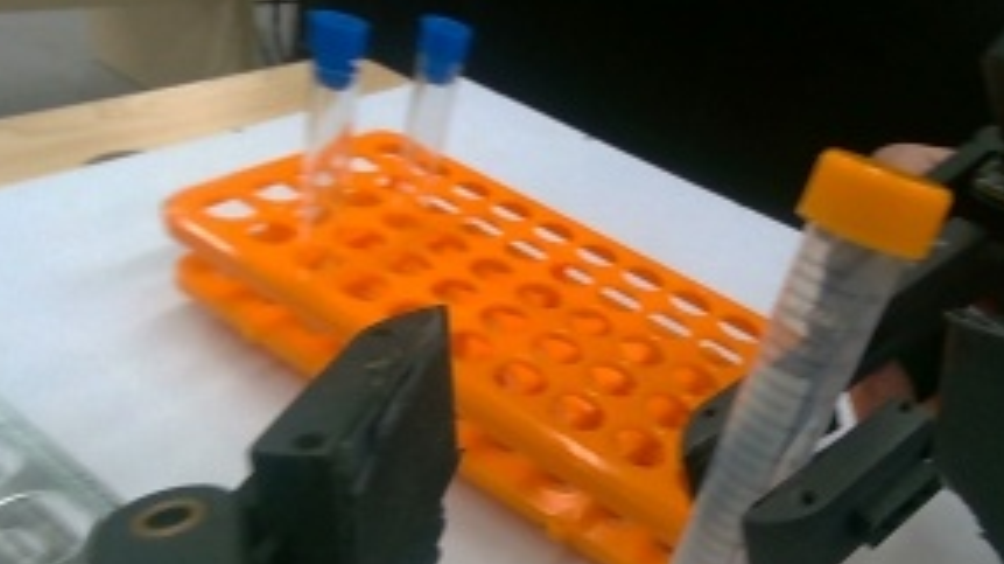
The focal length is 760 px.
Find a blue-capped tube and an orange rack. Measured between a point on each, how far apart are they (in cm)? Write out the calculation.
Blue-capped tube: pixel (337, 29), depth ≈ 22.9 cm
Orange rack: pixel (599, 345), depth ≈ 27.1 cm
Difference in the image plane ≈ 12.3 cm
Depth difference = 27.1 - 22.9 = 4.2 cm
Straight-line distance = √(difference in the image plane² + depth difference²) = √(12.3² + 4.2²) = 13.0 cm
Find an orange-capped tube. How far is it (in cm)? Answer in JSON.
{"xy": [872, 211], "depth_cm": 11.4}
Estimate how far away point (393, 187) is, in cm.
33.6
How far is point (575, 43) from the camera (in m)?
1.200
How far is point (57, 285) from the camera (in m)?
0.297
